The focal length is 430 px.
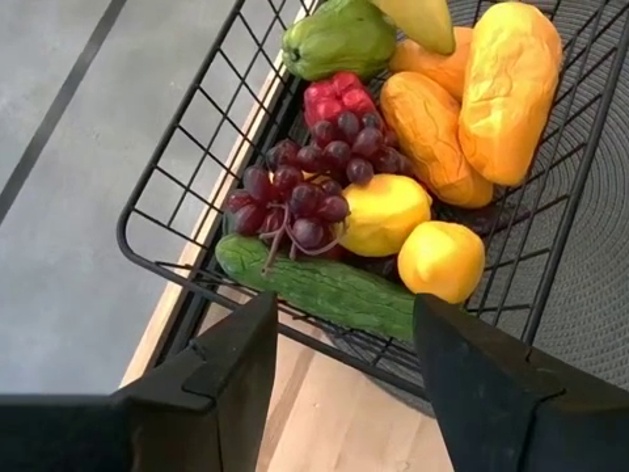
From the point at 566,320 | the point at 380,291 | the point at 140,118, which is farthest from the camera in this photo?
the point at 140,118

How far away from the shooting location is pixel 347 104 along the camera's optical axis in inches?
11.83

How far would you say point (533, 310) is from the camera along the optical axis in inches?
7.40

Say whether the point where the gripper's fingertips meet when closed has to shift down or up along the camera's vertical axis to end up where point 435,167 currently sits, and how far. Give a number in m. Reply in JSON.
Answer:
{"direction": "up", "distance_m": 0.068}

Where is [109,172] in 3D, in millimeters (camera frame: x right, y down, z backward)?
(-713, -221, -1470)

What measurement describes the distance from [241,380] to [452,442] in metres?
0.045

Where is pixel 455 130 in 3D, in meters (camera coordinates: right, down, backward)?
(0.098, -0.073, -0.294)

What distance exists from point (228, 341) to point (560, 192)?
320 millimetres

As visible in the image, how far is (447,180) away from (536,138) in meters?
0.061

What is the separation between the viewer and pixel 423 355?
9.8 centimetres

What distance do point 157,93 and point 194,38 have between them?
246 mm

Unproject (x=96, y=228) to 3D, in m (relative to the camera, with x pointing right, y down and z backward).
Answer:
(-0.734, -0.024, -1.422)

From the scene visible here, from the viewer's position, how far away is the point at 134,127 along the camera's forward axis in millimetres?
1497

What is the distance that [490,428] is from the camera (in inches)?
2.75

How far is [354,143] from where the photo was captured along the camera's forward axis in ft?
0.923

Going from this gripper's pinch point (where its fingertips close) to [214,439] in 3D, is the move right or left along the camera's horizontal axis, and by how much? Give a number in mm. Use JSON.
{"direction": "left", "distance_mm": 24}

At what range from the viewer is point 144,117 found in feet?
4.918

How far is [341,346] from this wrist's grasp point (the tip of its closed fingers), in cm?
22.1

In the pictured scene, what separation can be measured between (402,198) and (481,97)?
0.256 feet

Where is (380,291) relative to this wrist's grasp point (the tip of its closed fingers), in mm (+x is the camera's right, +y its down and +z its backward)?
(32, 15, -158)

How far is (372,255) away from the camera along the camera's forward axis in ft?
0.942

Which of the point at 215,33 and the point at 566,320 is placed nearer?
the point at 566,320

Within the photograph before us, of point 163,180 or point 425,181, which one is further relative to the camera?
point 163,180

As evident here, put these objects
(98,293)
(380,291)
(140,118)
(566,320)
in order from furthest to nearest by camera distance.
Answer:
(140,118), (98,293), (566,320), (380,291)

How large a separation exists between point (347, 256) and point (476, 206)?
0.105 meters

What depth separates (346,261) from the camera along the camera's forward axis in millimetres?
296

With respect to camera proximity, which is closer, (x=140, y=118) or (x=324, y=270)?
(x=324, y=270)
